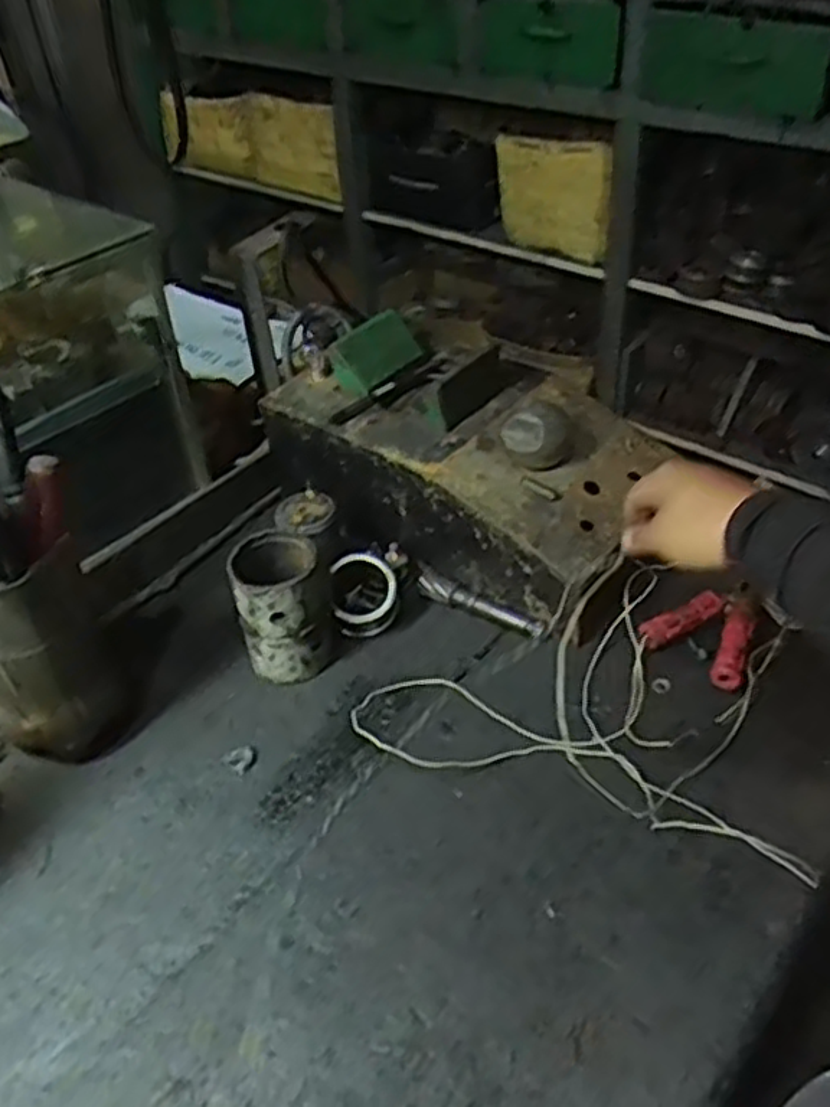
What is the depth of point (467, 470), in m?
0.73
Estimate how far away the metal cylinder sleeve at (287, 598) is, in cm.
70.2
